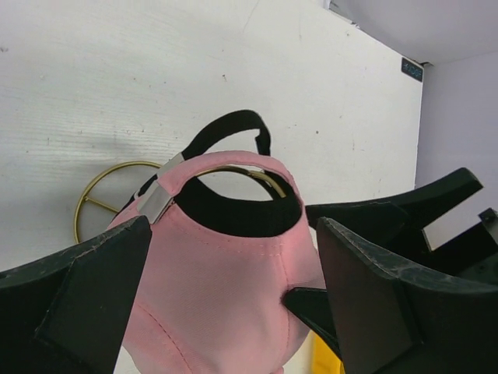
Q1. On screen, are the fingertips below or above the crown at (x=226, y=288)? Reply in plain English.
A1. In the frame, the fingertips are above the crown at (x=226, y=288).

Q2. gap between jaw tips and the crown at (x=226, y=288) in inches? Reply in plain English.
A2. The Euclidean distance from the gripper fingertips to the crown at (x=226, y=288) is 1.6 in.

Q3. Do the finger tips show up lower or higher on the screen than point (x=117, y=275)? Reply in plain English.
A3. In the photo, the finger tips appear higher than point (x=117, y=275).

